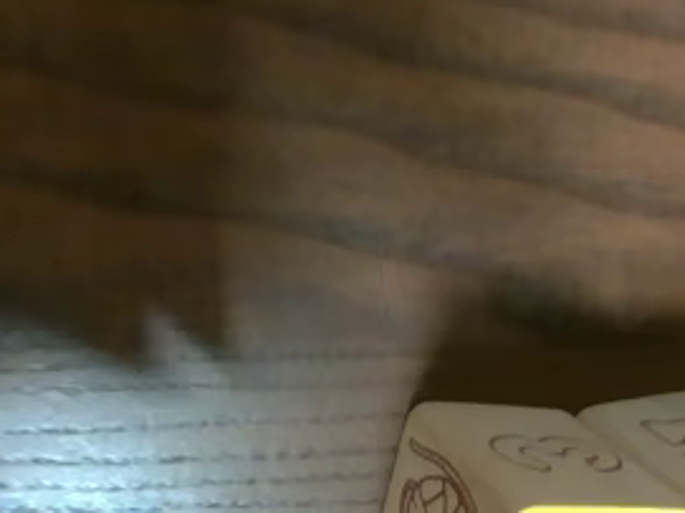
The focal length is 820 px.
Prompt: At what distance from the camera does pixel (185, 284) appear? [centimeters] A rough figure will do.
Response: It's roughly 11 cm from the lens.

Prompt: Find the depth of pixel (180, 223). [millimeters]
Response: Approximately 109 mm.

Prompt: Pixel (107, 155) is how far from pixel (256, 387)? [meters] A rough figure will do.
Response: Close to 0.04 m.

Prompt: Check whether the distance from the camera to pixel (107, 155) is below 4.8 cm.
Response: No.

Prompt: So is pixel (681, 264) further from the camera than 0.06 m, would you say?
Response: Yes.

